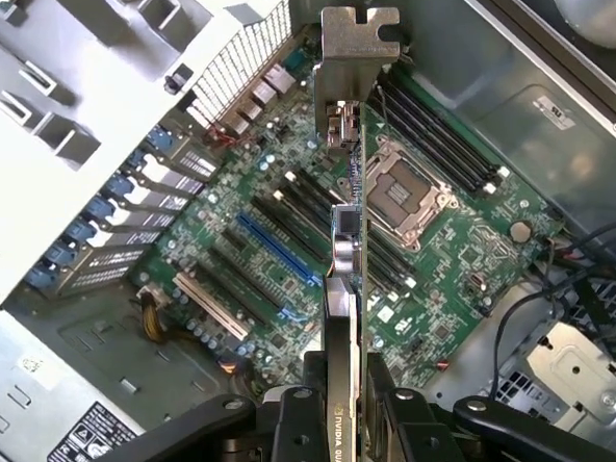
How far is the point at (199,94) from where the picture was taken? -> It's 29.7 cm away.
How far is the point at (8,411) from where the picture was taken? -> It's 24.8 cm away.
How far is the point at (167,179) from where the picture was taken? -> It's 30.7 cm away.
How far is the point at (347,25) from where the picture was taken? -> It's 14.0 cm away.
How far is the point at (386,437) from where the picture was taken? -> It's 10.7 cm away.
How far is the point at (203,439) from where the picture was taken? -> It's 9.8 cm away.
